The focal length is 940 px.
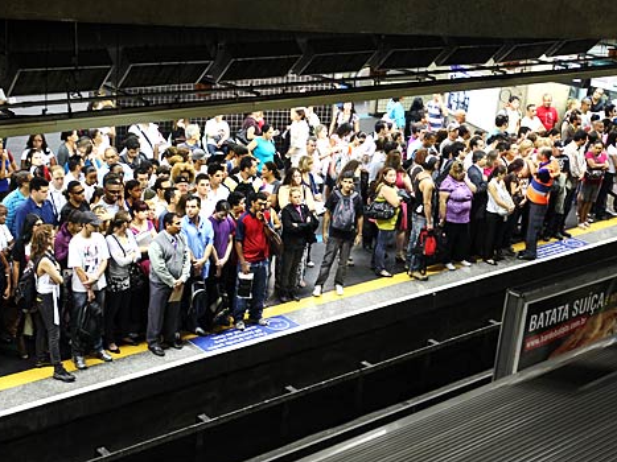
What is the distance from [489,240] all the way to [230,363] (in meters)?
4.68

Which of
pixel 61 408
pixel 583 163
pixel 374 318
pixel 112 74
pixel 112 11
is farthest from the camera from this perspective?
pixel 583 163

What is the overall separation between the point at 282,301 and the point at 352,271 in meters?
1.50

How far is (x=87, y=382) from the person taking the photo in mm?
8664

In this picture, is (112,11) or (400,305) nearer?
(112,11)

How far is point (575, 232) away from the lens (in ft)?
48.5

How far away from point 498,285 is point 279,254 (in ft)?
12.3

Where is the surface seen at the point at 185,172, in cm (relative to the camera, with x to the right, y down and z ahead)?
(-138, -66, 1051)

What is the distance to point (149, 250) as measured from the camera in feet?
29.3

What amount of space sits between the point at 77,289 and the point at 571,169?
26.2 feet

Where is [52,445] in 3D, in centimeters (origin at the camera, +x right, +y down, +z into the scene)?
(-231, 193, 839)

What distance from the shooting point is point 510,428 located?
5375 millimetres

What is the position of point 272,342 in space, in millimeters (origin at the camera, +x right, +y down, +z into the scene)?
(-375, 1173, 9850)

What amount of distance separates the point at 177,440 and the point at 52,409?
1277mm

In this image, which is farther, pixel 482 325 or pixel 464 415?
pixel 482 325

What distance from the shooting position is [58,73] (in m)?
6.13

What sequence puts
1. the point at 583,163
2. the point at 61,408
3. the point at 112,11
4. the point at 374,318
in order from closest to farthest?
the point at 112,11
the point at 61,408
the point at 374,318
the point at 583,163

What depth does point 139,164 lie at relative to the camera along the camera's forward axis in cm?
1081

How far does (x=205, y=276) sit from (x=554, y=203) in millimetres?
6273

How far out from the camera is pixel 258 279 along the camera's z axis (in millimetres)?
10013

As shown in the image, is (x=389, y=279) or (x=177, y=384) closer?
(x=177, y=384)

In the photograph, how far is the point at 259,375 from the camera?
9862 mm

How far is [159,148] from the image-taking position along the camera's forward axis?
12.5m
